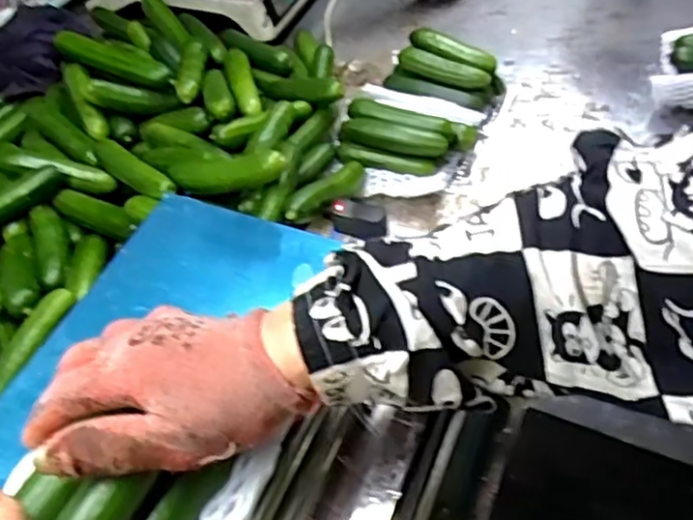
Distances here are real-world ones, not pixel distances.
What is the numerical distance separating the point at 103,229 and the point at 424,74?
0.405m

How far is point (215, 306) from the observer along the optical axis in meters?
0.449

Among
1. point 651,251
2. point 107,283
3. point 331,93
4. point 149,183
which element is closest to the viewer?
point 651,251

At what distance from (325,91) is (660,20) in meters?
0.526

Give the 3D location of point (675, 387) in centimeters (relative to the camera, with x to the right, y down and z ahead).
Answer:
(15.1, 5.8, 30.2)

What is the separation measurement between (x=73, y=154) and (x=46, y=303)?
224 millimetres

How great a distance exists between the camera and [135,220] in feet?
2.099

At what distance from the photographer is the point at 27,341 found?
571 millimetres

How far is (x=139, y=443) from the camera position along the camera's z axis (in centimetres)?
29.5

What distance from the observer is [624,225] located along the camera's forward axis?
0.282 m

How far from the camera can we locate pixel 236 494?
1.086 feet

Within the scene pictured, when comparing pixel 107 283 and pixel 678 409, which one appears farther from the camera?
pixel 107 283

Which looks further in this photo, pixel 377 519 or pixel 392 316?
pixel 377 519

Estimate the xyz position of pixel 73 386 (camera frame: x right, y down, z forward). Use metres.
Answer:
(-0.133, 0.062, 0.322)

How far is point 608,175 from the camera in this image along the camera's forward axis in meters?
0.289

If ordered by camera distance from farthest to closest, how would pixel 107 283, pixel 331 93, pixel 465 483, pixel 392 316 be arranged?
pixel 331 93 > pixel 107 283 > pixel 465 483 > pixel 392 316

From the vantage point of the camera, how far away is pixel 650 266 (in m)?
0.276

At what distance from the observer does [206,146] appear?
724 mm

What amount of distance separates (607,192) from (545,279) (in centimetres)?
4.6

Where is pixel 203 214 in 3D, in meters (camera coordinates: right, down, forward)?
(-0.108, -0.035, 0.498)

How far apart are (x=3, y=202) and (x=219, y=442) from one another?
1.514 feet

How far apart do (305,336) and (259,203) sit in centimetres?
37.0
